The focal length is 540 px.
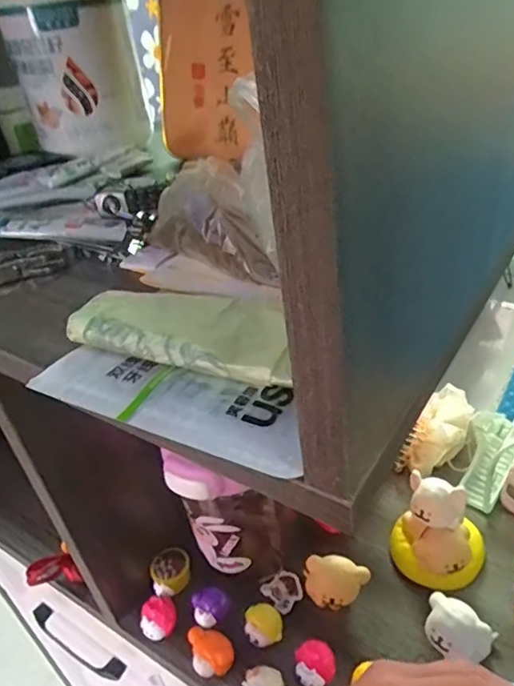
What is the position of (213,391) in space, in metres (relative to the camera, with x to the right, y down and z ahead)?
(-0.017, 0.019, 0.213)

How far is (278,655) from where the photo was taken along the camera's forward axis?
0.401m

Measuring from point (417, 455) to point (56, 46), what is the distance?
1.590 ft

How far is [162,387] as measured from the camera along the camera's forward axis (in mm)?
219

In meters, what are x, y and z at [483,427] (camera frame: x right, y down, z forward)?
(0.210, 0.079, 0.490)

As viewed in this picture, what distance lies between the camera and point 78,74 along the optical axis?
47.0 centimetres

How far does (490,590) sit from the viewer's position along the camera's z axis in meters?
0.423

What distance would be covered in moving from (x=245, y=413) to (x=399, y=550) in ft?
1.029

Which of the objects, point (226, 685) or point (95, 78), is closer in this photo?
point (226, 685)

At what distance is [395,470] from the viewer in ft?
1.696

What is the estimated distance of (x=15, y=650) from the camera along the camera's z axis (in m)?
1.566

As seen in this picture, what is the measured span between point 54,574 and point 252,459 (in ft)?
1.173

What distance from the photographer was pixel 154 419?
0.205 metres

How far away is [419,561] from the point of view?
0.426 metres

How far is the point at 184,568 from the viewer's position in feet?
1.477

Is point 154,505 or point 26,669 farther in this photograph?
point 26,669

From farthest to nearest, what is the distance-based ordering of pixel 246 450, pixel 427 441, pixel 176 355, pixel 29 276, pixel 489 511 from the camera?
1. pixel 427 441
2. pixel 489 511
3. pixel 29 276
4. pixel 176 355
5. pixel 246 450

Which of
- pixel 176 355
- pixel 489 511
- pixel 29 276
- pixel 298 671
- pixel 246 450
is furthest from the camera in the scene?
pixel 489 511

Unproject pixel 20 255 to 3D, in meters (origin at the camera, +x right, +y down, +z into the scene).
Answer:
(-0.144, -0.053, 0.334)

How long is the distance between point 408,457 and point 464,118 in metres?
0.318

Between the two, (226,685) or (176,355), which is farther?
(226,685)

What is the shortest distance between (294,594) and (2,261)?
0.331 metres

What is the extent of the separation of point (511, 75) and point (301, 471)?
0.982 feet
